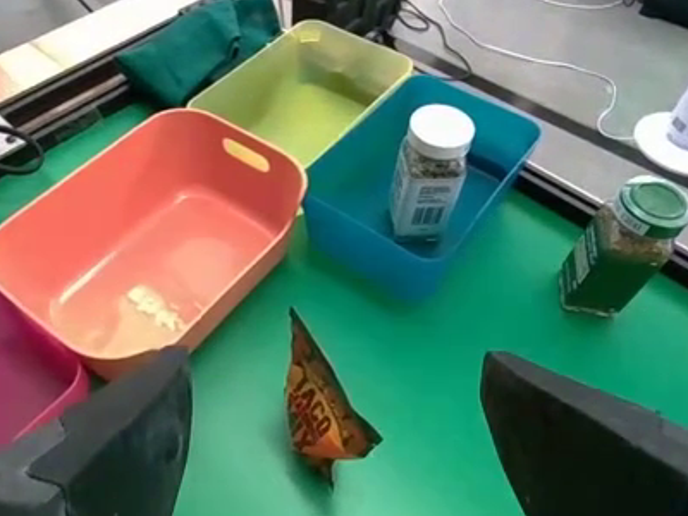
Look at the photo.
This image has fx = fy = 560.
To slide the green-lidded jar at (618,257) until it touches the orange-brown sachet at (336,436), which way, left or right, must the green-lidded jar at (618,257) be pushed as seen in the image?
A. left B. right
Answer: A
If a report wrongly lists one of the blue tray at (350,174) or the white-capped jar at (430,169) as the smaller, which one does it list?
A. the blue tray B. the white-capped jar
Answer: A
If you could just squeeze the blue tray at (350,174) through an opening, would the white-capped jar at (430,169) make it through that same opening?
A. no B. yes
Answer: B
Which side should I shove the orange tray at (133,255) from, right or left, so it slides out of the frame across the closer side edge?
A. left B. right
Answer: B
